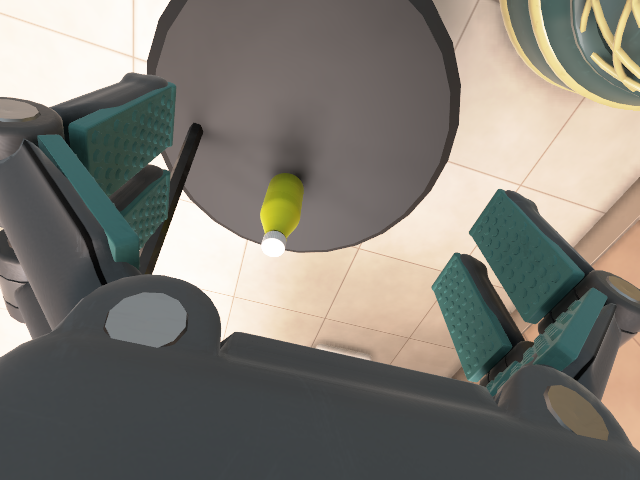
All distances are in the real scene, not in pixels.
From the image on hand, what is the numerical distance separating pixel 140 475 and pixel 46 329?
0.06 metres

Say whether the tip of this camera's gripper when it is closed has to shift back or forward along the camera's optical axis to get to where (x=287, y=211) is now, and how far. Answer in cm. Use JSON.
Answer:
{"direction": "forward", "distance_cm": 32.9}

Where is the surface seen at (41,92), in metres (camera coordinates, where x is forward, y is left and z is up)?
(0.783, 0.632, 0.335)

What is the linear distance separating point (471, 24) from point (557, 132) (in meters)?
0.33

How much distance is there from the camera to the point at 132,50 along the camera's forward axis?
730 mm

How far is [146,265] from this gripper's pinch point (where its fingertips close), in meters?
0.29

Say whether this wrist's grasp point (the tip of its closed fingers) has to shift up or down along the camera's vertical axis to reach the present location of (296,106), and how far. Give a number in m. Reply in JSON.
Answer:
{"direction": "up", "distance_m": 0.171}

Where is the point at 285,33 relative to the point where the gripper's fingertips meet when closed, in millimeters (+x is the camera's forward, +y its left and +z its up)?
(300, 45, 243)

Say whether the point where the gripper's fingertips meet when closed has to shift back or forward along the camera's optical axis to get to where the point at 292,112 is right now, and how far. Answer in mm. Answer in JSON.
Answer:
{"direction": "forward", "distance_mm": 356}

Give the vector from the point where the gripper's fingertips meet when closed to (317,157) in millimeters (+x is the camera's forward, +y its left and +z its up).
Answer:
(393, 6, 111)

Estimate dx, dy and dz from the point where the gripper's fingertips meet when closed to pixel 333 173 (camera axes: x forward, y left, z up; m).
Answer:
(0.408, -0.019, 0.089)

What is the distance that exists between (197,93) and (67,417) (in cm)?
51.6

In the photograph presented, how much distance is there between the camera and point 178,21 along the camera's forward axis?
0.42m

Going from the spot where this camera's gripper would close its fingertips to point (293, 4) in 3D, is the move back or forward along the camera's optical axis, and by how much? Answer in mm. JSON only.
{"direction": "forward", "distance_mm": 283}

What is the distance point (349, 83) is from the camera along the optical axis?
1.510ft

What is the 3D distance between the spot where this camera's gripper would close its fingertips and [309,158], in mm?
410

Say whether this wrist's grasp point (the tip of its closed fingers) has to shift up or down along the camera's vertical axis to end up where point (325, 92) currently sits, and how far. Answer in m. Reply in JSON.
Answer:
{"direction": "up", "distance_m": 0.186}

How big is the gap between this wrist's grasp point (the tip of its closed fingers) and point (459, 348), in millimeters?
70

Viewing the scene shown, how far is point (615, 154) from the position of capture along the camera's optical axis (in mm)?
835

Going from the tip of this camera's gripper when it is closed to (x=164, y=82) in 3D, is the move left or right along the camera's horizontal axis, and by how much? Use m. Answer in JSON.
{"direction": "left", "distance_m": 0.048}
